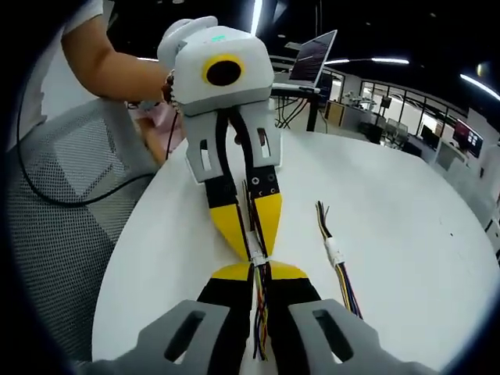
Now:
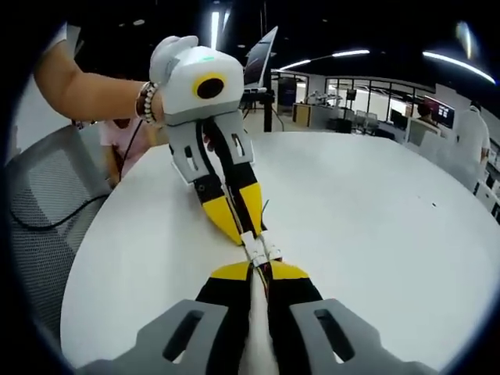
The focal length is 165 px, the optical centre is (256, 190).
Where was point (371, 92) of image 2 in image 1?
[405, 103]
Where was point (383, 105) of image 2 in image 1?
[415, 119]
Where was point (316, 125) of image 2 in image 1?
[347, 126]
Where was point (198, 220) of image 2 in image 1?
hidden
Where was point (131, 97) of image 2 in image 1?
moved
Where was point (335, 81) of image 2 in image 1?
[371, 85]
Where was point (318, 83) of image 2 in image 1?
[353, 85]
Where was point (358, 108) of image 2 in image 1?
[391, 116]
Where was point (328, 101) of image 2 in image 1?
[362, 104]
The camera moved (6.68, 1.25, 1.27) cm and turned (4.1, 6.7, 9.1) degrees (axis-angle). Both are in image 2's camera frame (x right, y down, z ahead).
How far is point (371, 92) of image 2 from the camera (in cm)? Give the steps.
Same point in image 1: (405, 103)
Lens distortion: too large to triangulate
Depth by eye ≈ 382.0 cm
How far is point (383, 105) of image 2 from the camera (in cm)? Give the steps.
Same point in image 1: (415, 119)
Lens distortion: too large to triangulate
Depth by eye ≈ 362.6 cm
